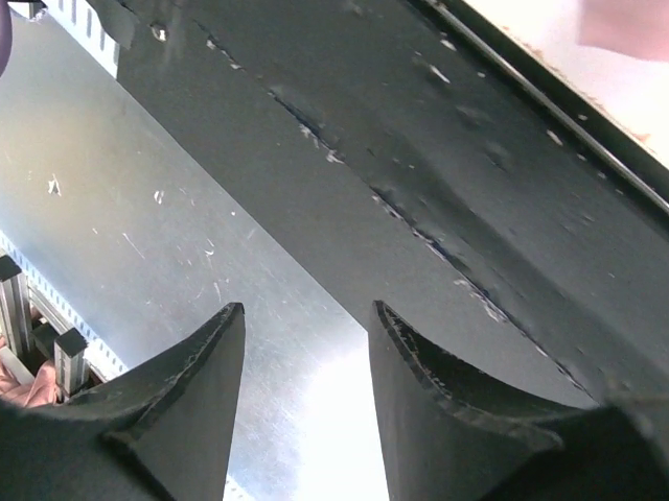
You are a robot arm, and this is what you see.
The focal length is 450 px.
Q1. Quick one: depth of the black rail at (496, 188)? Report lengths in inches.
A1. 6.4

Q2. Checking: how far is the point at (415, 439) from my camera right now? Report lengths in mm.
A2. 83

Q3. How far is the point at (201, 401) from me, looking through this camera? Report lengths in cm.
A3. 8.5

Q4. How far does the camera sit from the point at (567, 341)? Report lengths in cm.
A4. 17.8

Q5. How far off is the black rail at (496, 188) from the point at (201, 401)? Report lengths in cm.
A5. 12.3

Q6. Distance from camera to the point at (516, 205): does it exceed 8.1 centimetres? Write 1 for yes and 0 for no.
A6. 1

